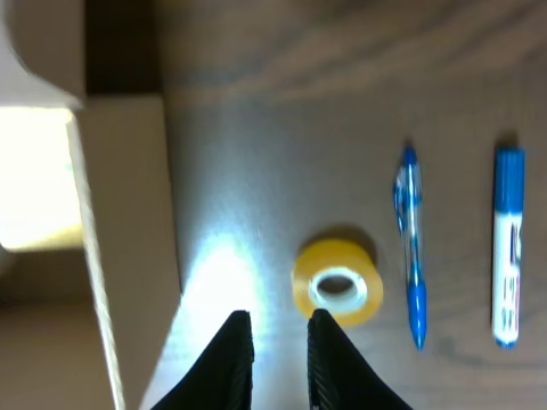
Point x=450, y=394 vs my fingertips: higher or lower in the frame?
Lower.
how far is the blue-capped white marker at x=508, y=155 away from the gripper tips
Approximately 7.3 in.
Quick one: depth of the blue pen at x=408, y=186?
Approximately 8.6 in.
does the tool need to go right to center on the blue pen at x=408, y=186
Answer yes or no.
Yes.
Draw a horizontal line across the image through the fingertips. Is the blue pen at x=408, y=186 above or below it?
Above.
